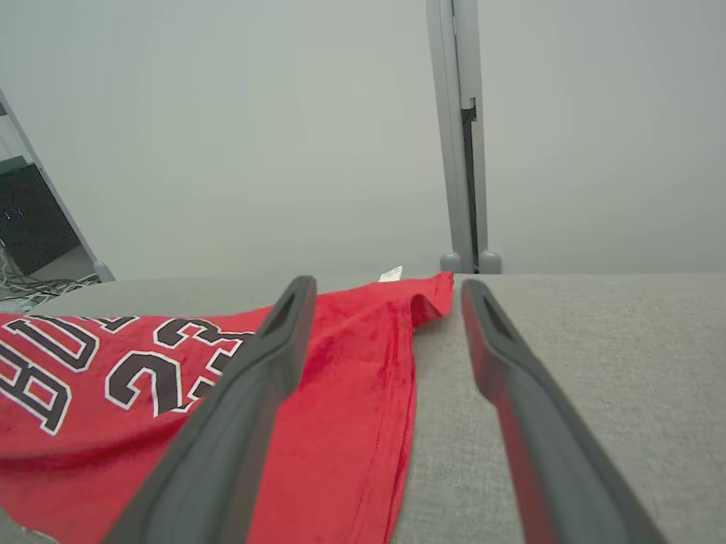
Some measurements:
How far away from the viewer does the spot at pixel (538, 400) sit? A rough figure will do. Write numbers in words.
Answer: sixty-six millimetres
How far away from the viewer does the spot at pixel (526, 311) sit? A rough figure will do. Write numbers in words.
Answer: three hundred three millimetres
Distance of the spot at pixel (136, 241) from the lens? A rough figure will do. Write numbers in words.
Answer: nine hundred fifty-two millimetres
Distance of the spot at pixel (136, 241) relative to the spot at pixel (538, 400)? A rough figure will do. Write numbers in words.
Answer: one thousand seventy-one millimetres
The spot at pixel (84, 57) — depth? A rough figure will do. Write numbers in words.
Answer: seven hundred twenty-two millimetres
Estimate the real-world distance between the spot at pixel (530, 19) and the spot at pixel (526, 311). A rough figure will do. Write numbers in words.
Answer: three hundred ninety-nine millimetres
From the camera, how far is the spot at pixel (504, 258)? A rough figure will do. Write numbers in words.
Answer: six hundred thirty-seven millimetres
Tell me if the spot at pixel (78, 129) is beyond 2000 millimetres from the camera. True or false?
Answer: false
